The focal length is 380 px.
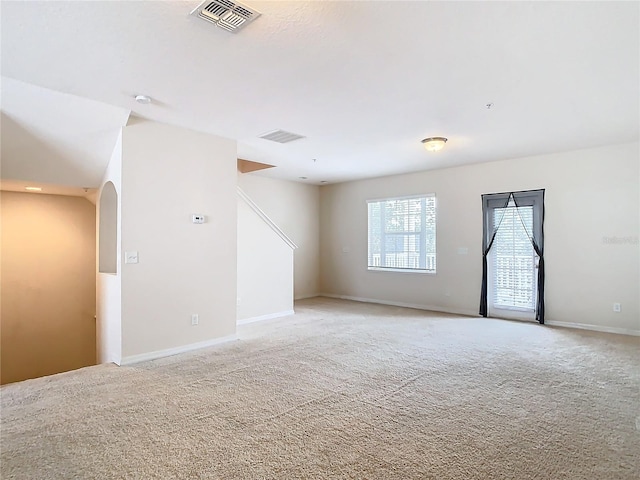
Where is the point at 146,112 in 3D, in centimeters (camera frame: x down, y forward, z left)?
(-133, 399, 181)

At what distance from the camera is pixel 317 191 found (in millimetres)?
9156

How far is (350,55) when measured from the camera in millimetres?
2758

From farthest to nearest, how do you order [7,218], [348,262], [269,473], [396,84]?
1. [348,262]
2. [7,218]
3. [396,84]
4. [269,473]

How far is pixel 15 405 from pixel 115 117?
8.95 feet

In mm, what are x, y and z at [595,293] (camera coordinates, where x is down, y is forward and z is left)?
(776, 5543, -3995)

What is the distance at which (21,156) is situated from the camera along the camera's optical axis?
410 cm

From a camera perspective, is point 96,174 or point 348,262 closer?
point 96,174

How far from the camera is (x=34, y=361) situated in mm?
5699

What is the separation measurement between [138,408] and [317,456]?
1550 mm

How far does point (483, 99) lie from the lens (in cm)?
362

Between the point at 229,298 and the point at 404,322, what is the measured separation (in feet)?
9.18

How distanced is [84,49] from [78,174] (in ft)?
8.32

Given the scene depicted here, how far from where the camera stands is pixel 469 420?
2.73 metres

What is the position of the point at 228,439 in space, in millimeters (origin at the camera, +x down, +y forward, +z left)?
(1298, 2486, 595)

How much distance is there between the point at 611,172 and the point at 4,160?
7633 millimetres

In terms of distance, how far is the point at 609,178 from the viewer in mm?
5438

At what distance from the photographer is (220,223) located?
4.91m

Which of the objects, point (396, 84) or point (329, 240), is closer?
point (396, 84)

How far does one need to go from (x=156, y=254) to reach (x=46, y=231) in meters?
2.62

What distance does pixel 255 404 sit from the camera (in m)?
3.03

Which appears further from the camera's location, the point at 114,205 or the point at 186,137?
the point at 114,205

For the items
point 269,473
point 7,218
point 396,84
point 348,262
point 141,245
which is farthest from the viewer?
point 348,262
